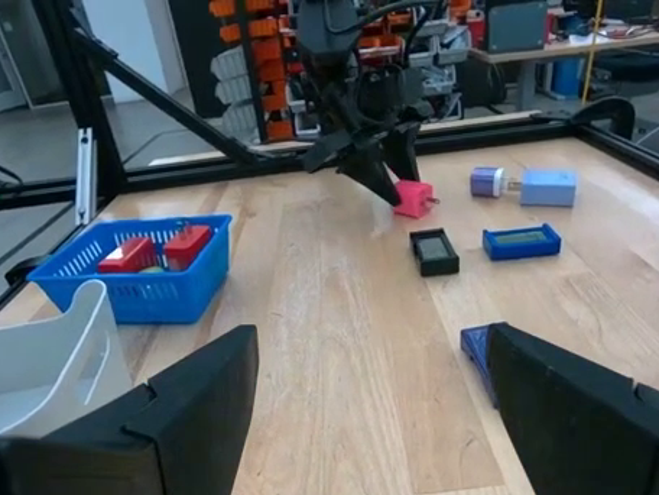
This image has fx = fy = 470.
<question>Work out how far the gripper fingertips are from the red block seen at (184, 246). (Unit: cm)</question>
<answer>31.8 cm away.</answer>
<question>After going 80 cm forward, am I still short of the pink plug block seen at (415, 190)? (yes/no)</question>
<answer>no</answer>
<question>Measure the sideways offset of the pink plug block seen at (415, 190) from the jaws. (Unit: cm)</question>
<answer>Best guess: 9.0 cm to the right.</answer>
